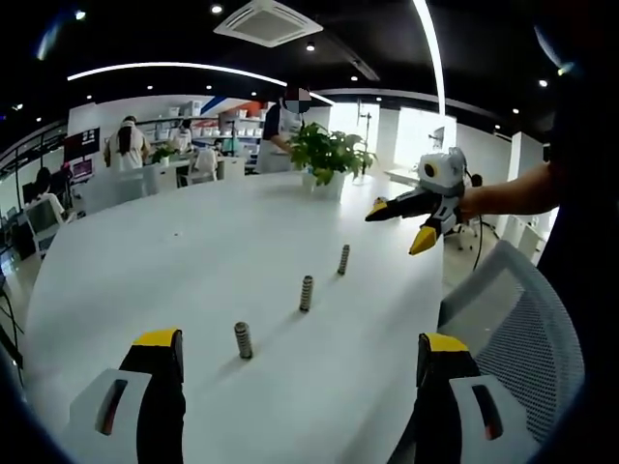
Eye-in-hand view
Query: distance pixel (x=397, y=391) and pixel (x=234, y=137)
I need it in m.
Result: 4.45
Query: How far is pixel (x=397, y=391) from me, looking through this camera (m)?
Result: 0.17
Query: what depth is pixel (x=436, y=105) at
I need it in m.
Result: 3.43
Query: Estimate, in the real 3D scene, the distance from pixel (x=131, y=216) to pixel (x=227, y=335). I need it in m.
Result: 0.69
